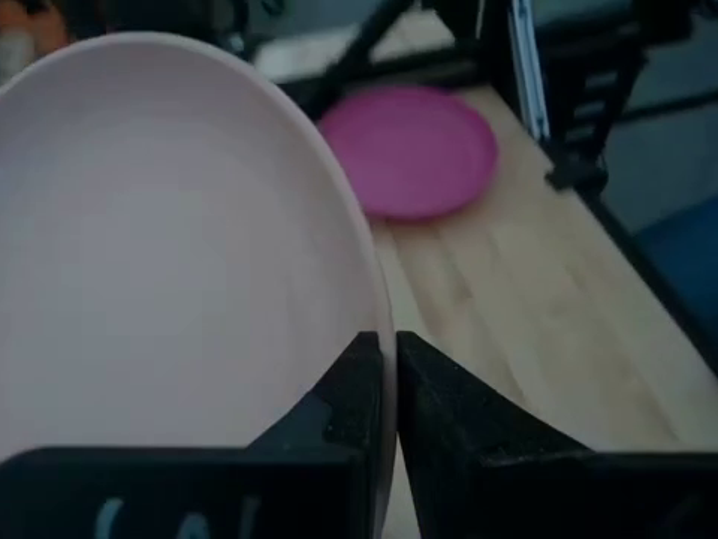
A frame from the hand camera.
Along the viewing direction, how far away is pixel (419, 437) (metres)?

0.083

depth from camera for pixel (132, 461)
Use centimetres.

3.4

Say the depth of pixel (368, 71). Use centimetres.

59.9

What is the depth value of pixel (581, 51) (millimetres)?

619

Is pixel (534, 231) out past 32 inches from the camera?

no

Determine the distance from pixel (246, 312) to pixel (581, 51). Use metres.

0.639

